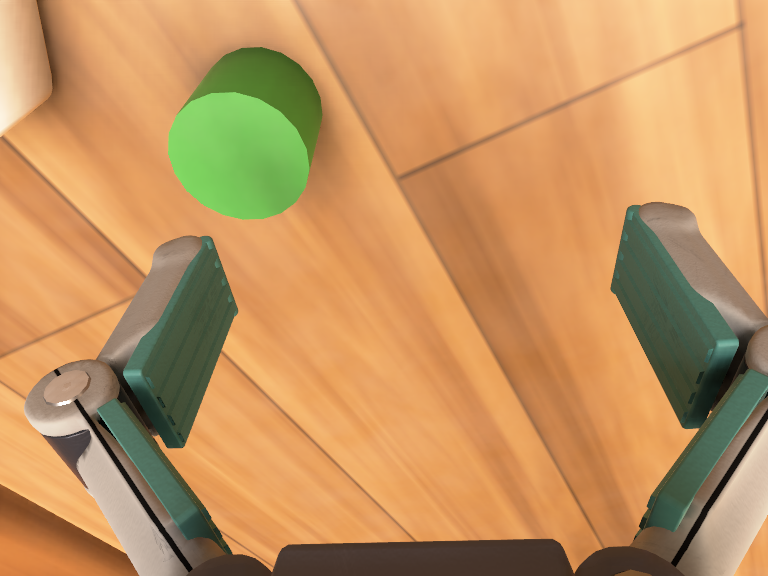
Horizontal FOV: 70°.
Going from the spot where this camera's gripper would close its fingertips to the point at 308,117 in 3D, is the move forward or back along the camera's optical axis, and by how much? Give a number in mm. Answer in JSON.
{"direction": "forward", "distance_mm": 61}

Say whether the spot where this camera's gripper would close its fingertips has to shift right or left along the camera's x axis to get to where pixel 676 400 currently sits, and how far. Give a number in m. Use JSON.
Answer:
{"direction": "right", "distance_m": 0.048}

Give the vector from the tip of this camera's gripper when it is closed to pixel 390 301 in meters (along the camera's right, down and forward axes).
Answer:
(-0.005, 0.014, 0.154)

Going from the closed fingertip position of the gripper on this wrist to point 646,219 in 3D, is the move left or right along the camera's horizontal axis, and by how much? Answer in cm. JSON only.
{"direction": "right", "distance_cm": 4.8}

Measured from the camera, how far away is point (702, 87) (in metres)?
0.21

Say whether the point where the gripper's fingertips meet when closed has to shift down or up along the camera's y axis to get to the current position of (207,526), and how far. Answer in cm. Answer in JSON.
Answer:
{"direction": "down", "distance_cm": 4.2}

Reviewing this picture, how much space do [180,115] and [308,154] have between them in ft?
0.14

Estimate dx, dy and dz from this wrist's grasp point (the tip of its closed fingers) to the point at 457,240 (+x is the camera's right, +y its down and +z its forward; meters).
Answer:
(0.027, -0.016, 0.128)

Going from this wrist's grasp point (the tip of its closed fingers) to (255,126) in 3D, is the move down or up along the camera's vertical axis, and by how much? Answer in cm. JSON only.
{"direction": "up", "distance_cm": 4.6}

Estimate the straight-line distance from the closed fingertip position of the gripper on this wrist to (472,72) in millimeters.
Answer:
111

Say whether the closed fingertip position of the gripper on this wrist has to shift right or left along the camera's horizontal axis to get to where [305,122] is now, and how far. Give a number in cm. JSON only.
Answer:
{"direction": "left", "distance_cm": 3.5}

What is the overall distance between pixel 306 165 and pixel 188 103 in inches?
1.65

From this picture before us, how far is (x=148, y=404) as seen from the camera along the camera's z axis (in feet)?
0.34

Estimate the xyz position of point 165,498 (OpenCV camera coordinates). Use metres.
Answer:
(-0.031, 0.030, 0.078)

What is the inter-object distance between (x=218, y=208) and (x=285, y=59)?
62 mm

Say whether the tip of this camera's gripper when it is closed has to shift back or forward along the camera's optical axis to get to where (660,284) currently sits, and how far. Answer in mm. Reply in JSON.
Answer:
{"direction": "back", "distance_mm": 28}

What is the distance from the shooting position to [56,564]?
47.6cm

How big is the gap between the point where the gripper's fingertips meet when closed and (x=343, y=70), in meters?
0.11

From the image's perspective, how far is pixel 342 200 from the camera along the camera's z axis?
0.25 m

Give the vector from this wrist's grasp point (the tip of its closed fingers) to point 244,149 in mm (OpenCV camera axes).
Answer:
(-55, -40, 50)
